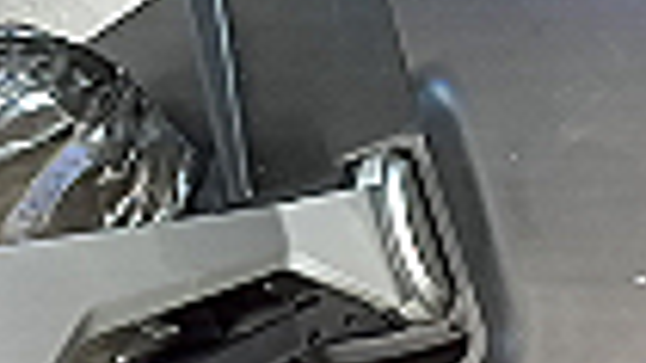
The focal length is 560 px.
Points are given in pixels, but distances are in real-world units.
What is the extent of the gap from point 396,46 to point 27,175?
0.275 metres

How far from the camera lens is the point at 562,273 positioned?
35.1cm

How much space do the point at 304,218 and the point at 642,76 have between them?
0.238 metres

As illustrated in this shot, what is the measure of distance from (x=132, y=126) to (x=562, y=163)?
0.935 feet

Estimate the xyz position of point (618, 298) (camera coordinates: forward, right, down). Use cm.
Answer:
(34.1, 19.3, 7.6)

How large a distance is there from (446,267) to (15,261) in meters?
0.277

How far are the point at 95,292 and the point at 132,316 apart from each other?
1.6 centimetres

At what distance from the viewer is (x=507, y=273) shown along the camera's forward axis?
1.189 feet

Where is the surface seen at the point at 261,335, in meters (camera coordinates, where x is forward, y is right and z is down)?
(0.245, -0.026, 0.068)

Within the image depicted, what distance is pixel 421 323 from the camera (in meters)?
0.359

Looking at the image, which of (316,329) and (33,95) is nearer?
(316,329)

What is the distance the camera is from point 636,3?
0.345 metres

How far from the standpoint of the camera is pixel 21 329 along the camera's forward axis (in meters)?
0.149

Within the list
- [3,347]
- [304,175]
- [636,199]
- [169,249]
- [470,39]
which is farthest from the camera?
[304,175]

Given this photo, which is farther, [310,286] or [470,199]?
[470,199]

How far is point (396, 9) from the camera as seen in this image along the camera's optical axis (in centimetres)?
43.1

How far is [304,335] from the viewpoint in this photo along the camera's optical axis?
0.273 metres

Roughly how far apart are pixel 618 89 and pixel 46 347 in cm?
34.1

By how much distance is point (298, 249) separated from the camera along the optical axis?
262 mm

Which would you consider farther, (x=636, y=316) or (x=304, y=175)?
(x=304, y=175)

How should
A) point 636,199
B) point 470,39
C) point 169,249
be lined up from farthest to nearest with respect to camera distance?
point 470,39, point 636,199, point 169,249

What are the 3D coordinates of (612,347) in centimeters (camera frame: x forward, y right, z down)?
(34.1, 18.9, 10.9)

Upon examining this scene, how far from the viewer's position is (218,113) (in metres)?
0.528
